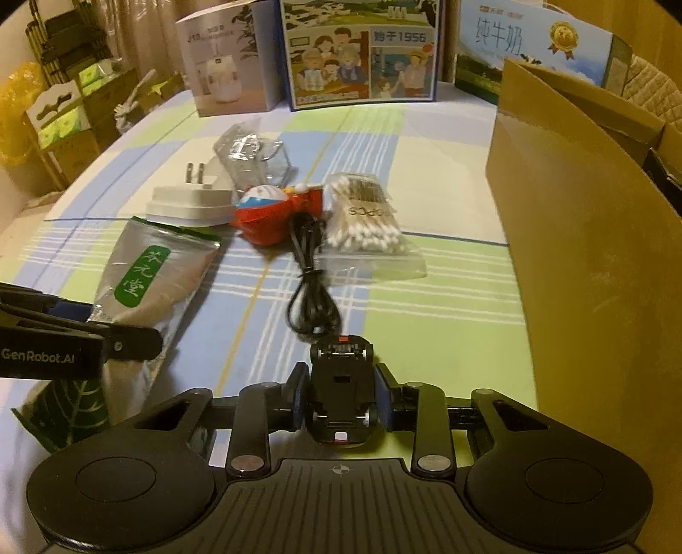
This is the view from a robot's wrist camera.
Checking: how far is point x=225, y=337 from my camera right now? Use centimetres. 19.6
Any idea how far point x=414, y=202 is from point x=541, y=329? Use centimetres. 15.6
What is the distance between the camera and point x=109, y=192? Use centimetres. 33.2
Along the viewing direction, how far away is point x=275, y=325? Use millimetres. 200
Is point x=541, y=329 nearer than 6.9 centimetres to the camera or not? No.
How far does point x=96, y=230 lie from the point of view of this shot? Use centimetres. 28.5
